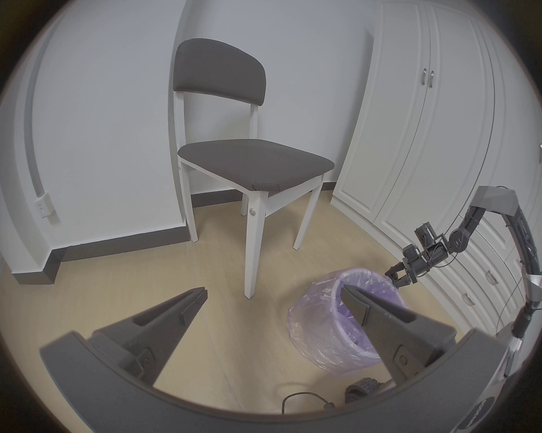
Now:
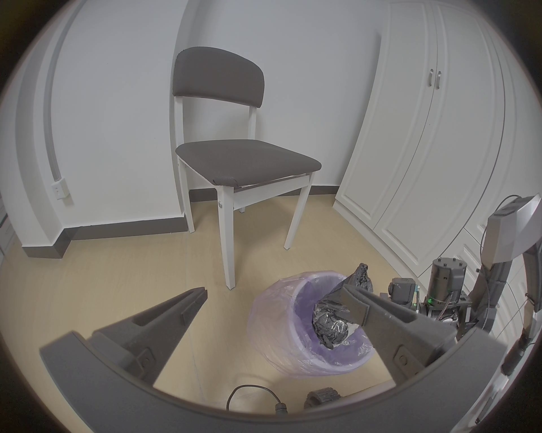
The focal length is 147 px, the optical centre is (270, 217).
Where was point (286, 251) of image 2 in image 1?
[297, 252]
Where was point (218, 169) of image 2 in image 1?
[251, 172]
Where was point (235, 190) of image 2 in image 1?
[269, 195]
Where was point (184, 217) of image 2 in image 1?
[186, 226]
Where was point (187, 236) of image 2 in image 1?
[190, 246]
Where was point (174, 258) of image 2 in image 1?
[181, 272]
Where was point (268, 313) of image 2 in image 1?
[310, 319]
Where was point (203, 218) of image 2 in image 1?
[204, 224]
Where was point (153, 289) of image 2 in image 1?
hidden
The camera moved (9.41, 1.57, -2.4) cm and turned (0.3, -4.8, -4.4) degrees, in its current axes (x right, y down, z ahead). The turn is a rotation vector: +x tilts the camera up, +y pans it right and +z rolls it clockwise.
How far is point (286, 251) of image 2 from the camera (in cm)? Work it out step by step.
In image 1: (297, 252)
Lens distortion: small
With the camera's turn undone = (297, 252) rotated by (-0.3, 4.8, 4.4) degrees = (307, 256)
Parallax in x = 307 - 286 = 21 px
Pixels from centre = 307 - 270 = 37 px
Depth = (focal length * move right - pixels from centre * move ahead) / parallax = (147 * 9.41 - 37 * (-2.4)) / 21 = (1383.27 - (-88.8)) / 21 = 1472.07 / 21 = 70.1 cm
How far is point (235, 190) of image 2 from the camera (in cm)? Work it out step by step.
In image 1: (269, 195)
Lens distortion: small
With the camera's turn undone = (269, 195) rotated by (-0.3, 4.8, 4.4) degrees = (283, 196)
Parallax in x = 283 - 235 = 48 px
Pixels from centre = 283 - 270 = 13 px
Depth = (focal length * move right - pixels from centre * move ahead) / parallax = (147 * 9.41 - 13 * (-2.4)) / 48 = (1383.27 - (-31.2)) / 48 = 1414.47 / 48 = 29.5 cm
